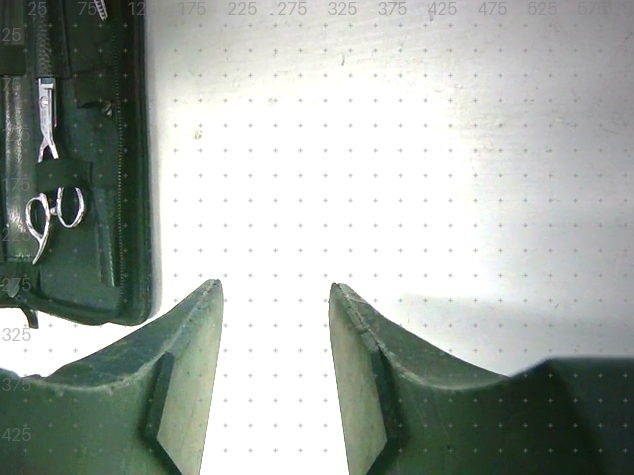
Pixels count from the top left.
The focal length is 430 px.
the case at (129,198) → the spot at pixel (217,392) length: 11.4 centimeters.
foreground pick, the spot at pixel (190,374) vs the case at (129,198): The spot at pixel (190,374).
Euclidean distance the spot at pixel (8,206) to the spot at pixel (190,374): 24.1 centimeters.
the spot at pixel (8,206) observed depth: 25.8 centimeters.
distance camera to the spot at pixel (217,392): 22.6 centimeters.
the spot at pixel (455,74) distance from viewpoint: 17.4 centimeters.
